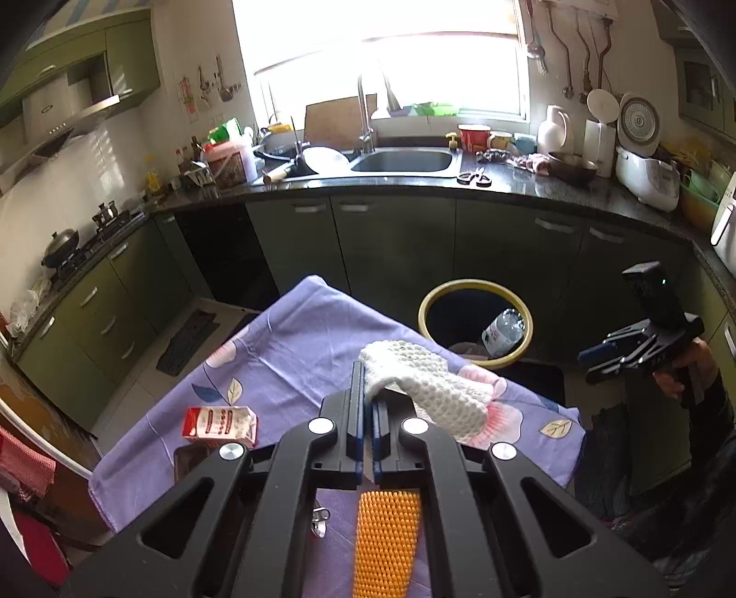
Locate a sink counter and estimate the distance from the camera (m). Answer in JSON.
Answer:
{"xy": [404, 161], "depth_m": 1.071}

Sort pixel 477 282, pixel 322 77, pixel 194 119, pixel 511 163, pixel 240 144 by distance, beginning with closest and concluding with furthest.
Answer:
pixel 477 282
pixel 511 163
pixel 240 144
pixel 322 77
pixel 194 119

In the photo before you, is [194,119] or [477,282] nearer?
[477,282]

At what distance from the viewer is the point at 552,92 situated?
724 millimetres

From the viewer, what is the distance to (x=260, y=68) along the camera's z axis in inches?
43.50

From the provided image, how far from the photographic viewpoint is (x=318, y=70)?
1.095m

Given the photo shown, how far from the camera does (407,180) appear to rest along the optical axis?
77.6 cm

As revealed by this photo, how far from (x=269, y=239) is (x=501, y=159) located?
96.8 centimetres

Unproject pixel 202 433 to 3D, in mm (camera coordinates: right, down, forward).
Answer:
(-230, 185, 319)

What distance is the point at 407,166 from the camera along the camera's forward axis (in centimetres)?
107.5

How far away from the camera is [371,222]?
0.892m

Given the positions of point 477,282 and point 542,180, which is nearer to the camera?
point 477,282

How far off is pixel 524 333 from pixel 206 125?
202.1cm

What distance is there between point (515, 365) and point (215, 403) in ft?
3.813

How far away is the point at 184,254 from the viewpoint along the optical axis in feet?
4.737

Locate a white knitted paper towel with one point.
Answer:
[424, 382]

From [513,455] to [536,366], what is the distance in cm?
127.2

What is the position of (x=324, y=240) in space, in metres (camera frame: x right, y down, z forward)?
(-0.150, -0.224, 1.015)

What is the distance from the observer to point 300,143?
119.6 centimetres

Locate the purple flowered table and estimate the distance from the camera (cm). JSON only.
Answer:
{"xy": [293, 340], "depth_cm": 47.9}
